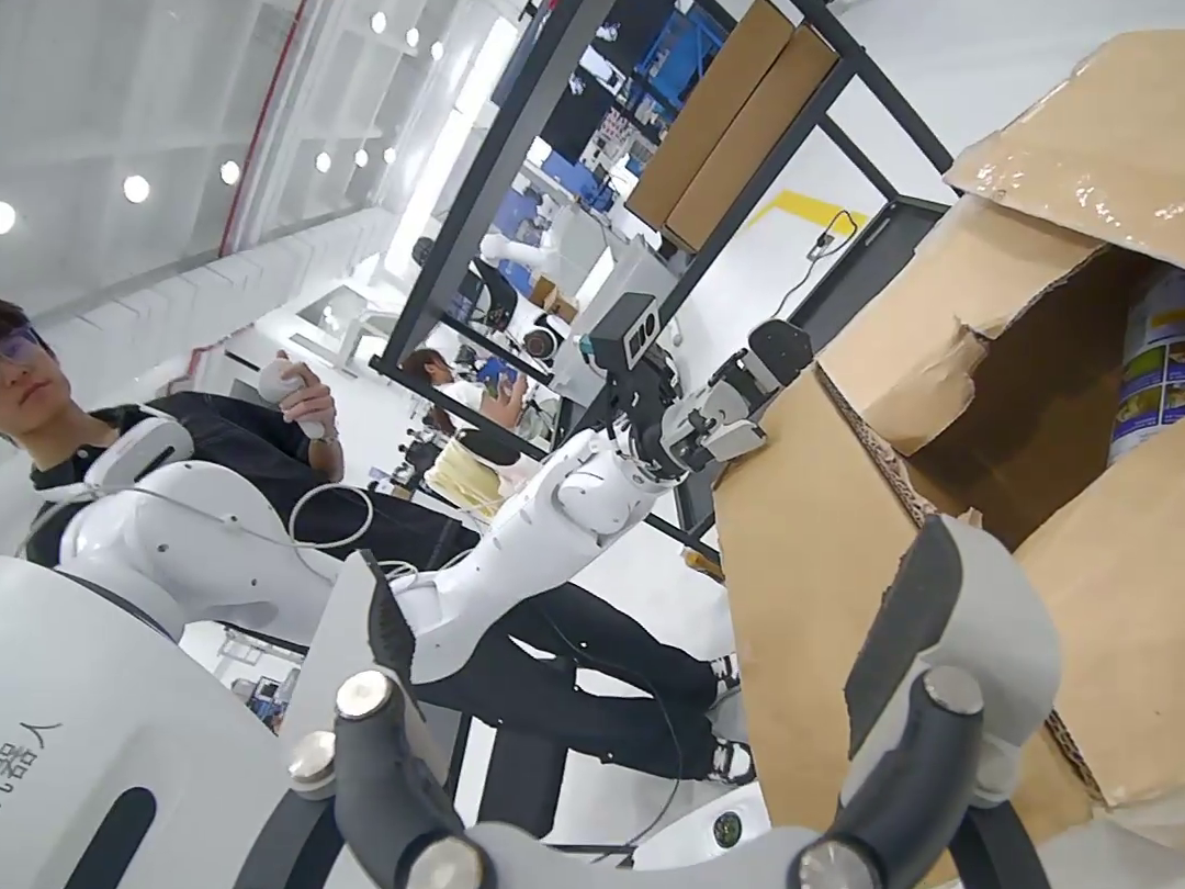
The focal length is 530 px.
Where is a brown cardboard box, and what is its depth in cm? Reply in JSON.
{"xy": [758, 38], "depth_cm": 64.2}
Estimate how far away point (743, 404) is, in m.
0.433
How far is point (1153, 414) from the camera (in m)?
0.242
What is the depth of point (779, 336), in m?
0.417
